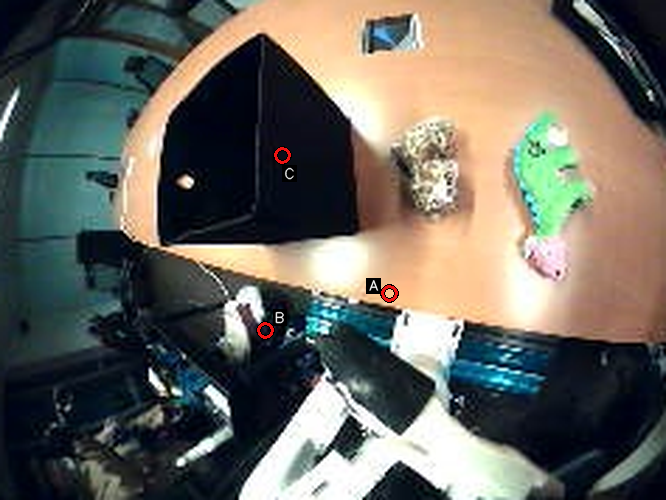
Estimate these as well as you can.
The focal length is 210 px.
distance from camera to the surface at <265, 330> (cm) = 122.1
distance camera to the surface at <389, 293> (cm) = 40.9
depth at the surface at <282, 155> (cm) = 22.6
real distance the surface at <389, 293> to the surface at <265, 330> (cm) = 105.6
